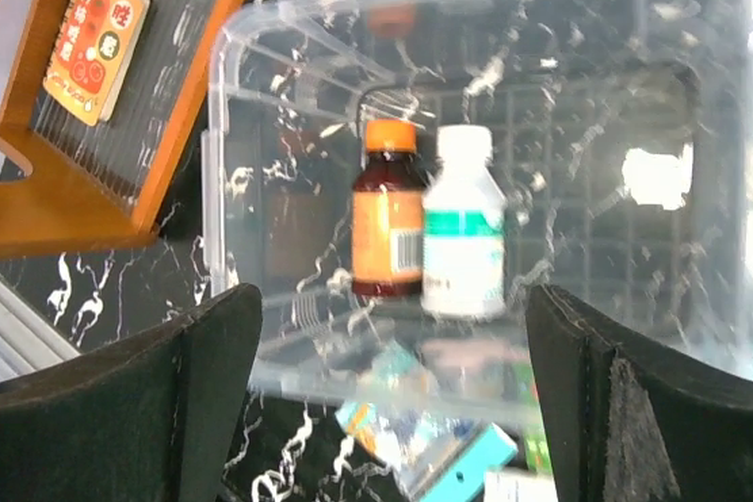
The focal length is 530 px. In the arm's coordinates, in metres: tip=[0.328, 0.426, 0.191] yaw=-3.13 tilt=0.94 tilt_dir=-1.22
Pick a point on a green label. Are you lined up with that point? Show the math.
Green label: pixel (440, 222)
Going straight down, the gripper lands at: (524, 259)
Offset right in the image ≈ -0.034 m
Offset up in the image ≈ 0.020 m
Image right, in the arm's axes = (cos(yaw), sin(yaw)) = (cos(-3.13), sin(-3.13)) = (-1.000, -0.012)
Image up, in the arm's axes = (-sin(yaw), cos(yaw)) = (0.012, -1.000)
Move = offset right * image right + offset up * image up = -0.034 * (-1.000, -0.012) + 0.020 * (0.012, -1.000) = (0.034, -0.020) m
Target = tip + move = (0.328, 0.426) + (0.034, -0.020) = (0.362, 0.406) m
Length of the move = sqrt(0.034^2 + (-0.020)^2) = 0.039 m
Lined up (within 0.02 m)? 0.039 >= 0.02, so no
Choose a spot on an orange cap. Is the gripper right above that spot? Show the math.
Orange cap: pixel (389, 134)
Going straight down, the gripper lands at: (524, 259)
Offset right in the image ≈ -0.067 m
Offset up in the image ≈ 0.070 m
Image right, in the arm's axes = (cos(yaw), sin(yaw)) = (cos(-3.13), sin(-3.13)) = (-1.000, -0.012)
Image up, in the arm's axes = (-sin(yaw), cos(yaw)) = (0.012, -1.000)
Move = offset right * image right + offset up * image up = -0.067 * (-1.000, -0.012) + 0.070 * (0.012, -1.000) = (0.068, -0.069) m
Target = tip + move = (0.328, 0.426) + (0.068, -0.069) = (0.396, 0.357) m
Length of the move = sqrt(0.068^2 + (-0.069)^2) = 0.097 m
Lined up (within 0.02 m)? 0.097 >= 0.02, so no
